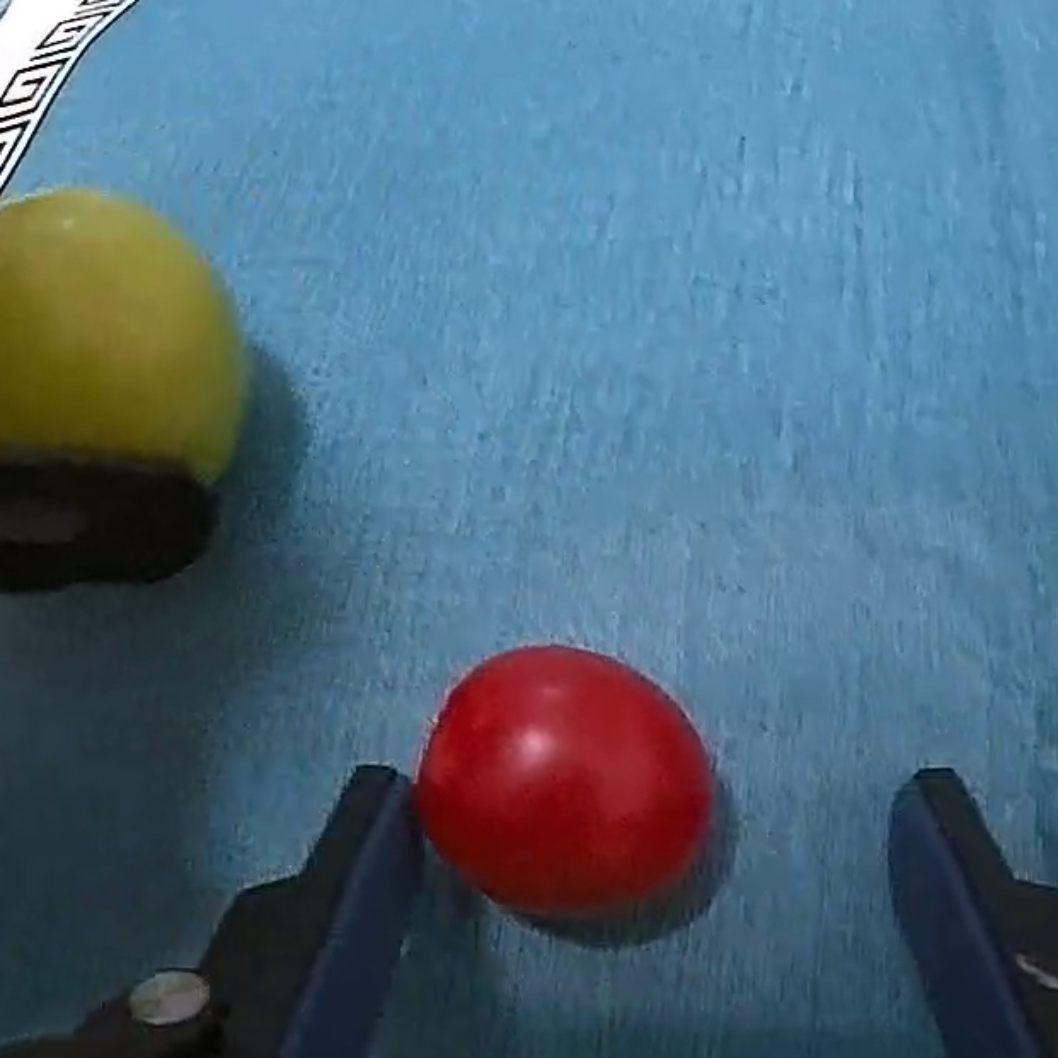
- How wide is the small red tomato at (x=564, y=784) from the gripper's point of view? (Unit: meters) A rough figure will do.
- Maybe 0.03 m.
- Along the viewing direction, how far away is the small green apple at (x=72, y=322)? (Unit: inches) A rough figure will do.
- The camera is 5 in from the small green apple at (x=72, y=322).
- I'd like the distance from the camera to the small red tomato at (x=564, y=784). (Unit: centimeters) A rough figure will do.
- Depth: 11 cm.
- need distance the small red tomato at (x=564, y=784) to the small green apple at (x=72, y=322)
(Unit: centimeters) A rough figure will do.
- I'd say 9 cm.
